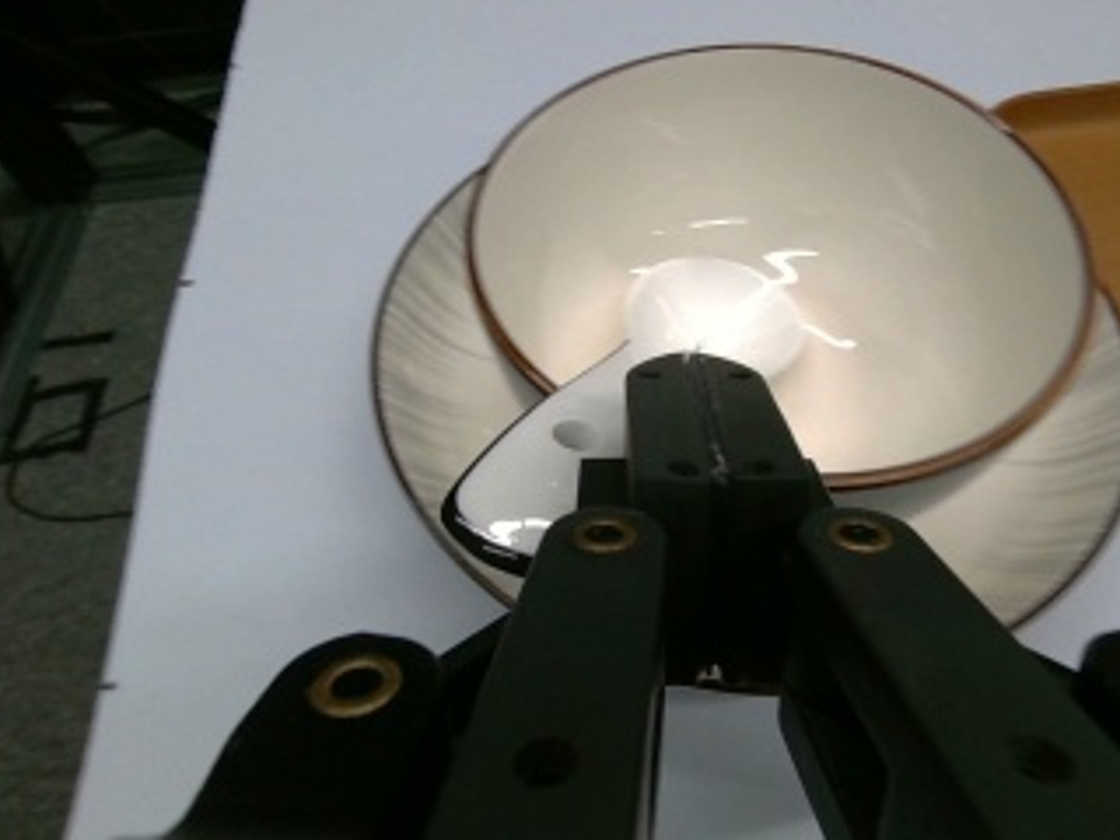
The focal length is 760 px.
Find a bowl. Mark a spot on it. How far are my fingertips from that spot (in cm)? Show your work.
Where the fingertips would meet: pixel (704, 433), depth ~ 11.2 cm
Bowl: pixel (789, 162), depth ~ 18.2 cm
Forward = object depth - fingertip depth = 18.2 - 11.2 = 7.0 cm
Right of the fingertips ~ 2.7 cm
Down from the fingertips ~ -6.4 cm
Total distance = sqrt(forward**2 + right**2 + down**2) = sqrt(7.0**2 + 2.7**2 + (-6.4)**2) = 9.9 cm
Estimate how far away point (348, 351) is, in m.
0.221
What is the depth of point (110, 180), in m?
1.272
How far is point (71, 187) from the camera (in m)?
1.234
